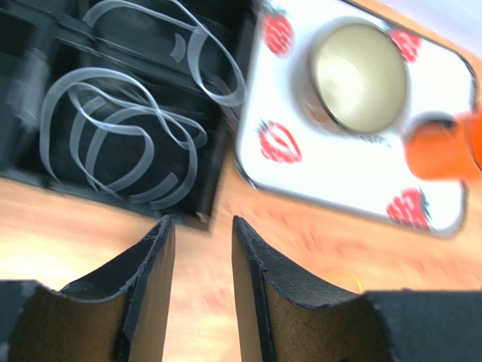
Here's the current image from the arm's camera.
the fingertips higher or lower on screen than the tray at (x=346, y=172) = Lower.
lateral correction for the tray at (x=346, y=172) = 17.6 centimeters right.
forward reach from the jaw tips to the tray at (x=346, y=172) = 19.1 centimeters.
